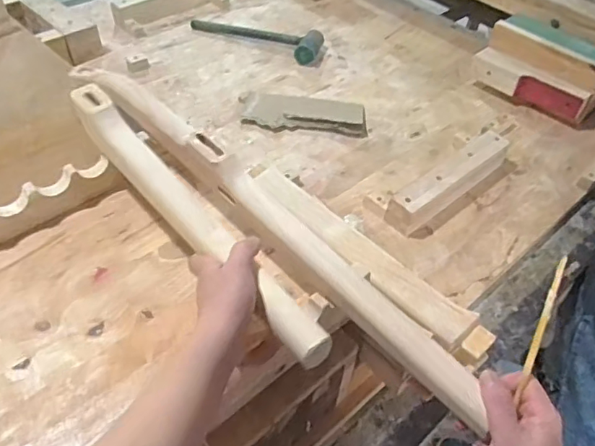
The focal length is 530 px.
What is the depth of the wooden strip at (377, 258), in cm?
69.5
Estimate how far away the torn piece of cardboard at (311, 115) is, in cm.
109.0
